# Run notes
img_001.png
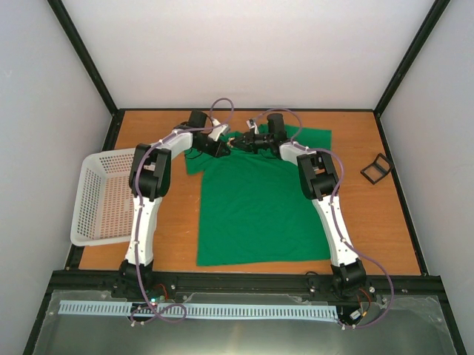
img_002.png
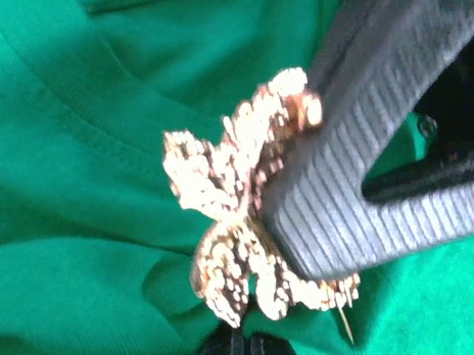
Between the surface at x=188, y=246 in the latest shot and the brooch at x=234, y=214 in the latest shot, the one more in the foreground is the brooch at x=234, y=214 in the latest shot.
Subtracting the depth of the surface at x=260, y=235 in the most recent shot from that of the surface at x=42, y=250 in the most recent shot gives 26 millimeters.
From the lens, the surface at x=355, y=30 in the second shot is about 69 millimeters away.
